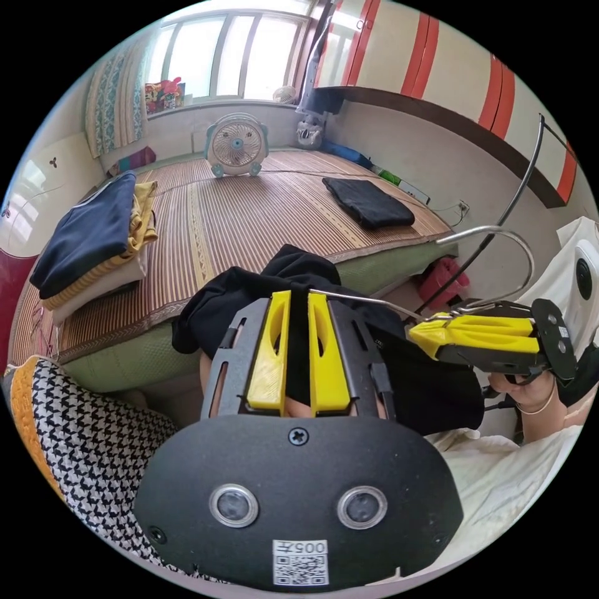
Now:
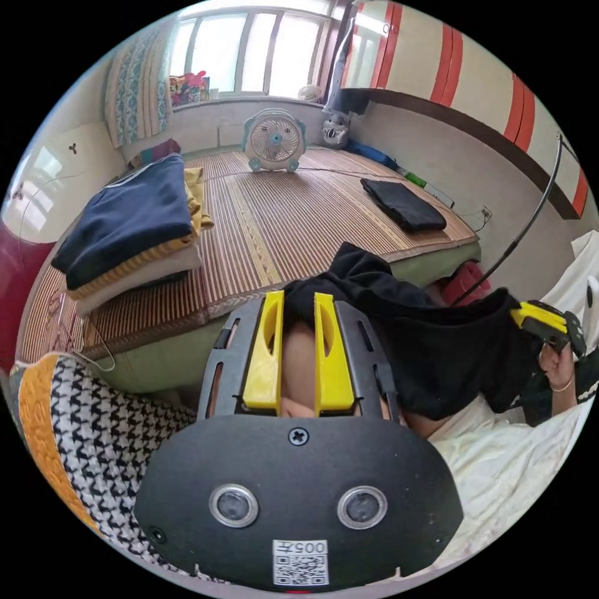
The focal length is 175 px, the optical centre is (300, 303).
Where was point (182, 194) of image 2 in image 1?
[125, 214]
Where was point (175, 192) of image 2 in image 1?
[119, 212]
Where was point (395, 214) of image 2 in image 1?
[353, 212]
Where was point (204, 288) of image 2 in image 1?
[150, 297]
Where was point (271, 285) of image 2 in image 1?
hidden
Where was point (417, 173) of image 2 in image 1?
[392, 171]
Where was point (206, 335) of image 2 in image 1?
[149, 340]
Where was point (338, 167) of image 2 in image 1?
[306, 168]
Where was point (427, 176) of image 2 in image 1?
[403, 173]
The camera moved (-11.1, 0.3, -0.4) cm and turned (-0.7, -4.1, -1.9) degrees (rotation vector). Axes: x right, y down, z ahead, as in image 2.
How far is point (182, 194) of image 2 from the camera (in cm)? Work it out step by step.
Same point in image 1: (125, 214)
Lens distortion: too large to triangulate
Depth: about 23.8 cm
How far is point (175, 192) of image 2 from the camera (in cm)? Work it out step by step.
Same point in image 1: (119, 212)
Lens distortion: too large to triangulate
Depth: about 23.1 cm
